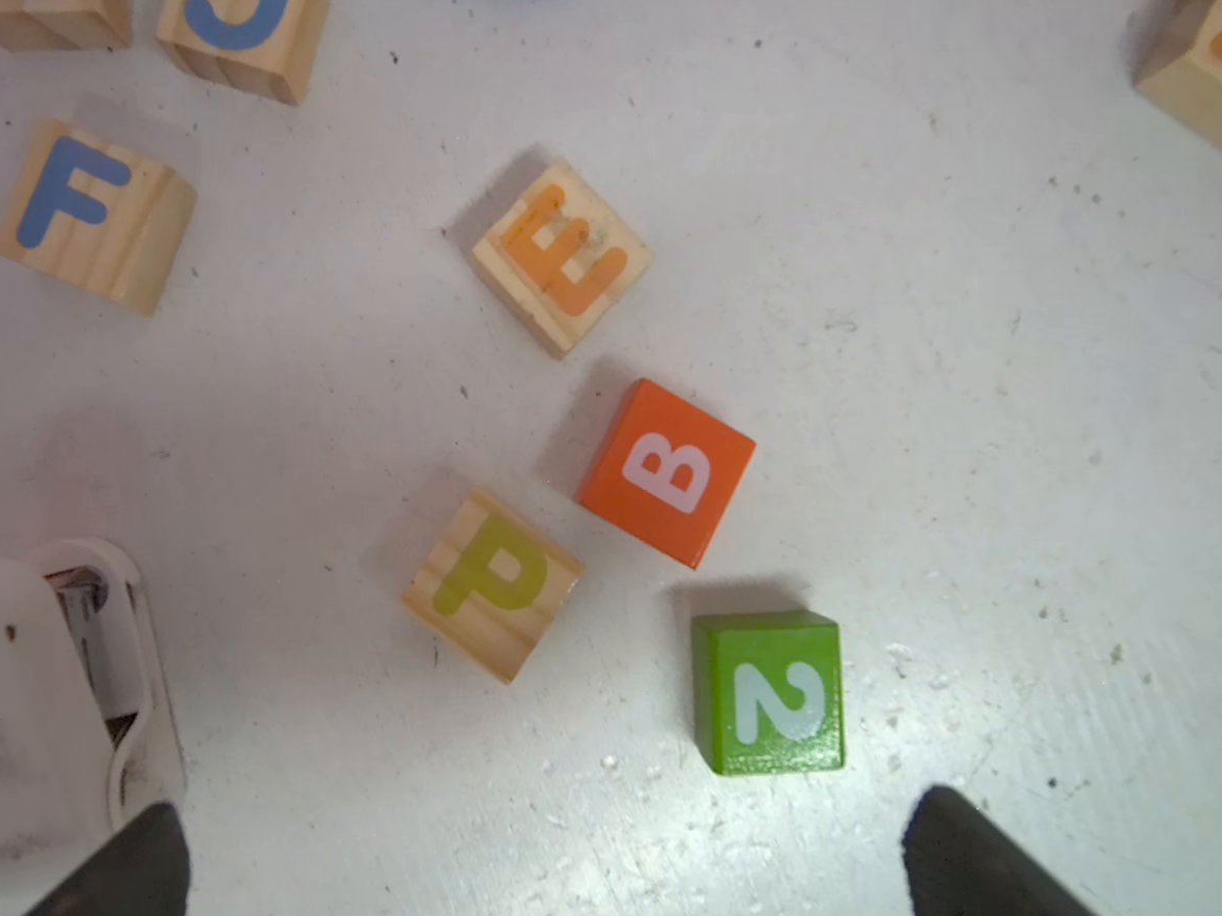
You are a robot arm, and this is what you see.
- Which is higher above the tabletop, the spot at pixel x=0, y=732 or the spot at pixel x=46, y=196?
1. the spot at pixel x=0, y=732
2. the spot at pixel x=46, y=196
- 1
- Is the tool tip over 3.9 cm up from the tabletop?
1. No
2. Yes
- 2
